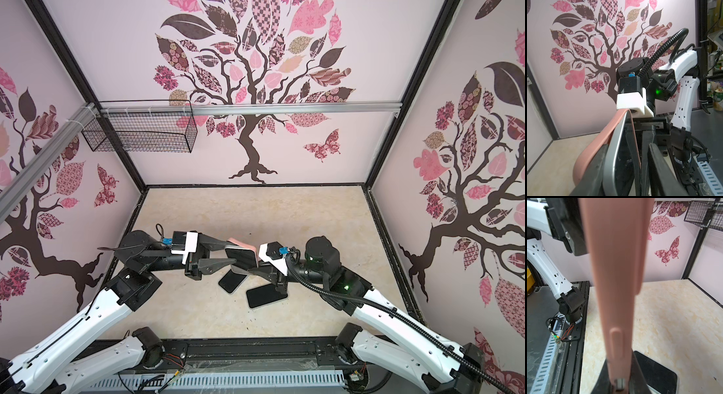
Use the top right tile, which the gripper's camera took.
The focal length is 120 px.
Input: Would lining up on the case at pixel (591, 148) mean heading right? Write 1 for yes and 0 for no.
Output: 0
